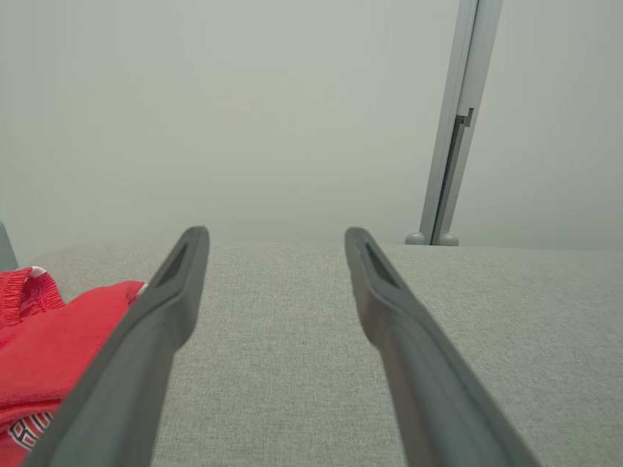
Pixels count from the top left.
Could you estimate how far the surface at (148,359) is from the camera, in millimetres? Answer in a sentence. In camera coordinates, the surface at (148,359) has a depth of 66 mm.
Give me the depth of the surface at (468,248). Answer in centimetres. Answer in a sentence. The surface at (468,248) has a depth from the camera of 49.6 cm.
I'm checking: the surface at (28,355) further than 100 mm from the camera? Yes.
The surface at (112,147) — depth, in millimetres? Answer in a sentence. Looking through the camera, the surface at (112,147) is about 697 mm away.
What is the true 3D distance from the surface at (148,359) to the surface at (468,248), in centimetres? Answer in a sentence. distance from the surface at (148,359) to the surface at (468,248) is roughly 49.3 cm
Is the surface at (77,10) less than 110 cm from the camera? Yes.
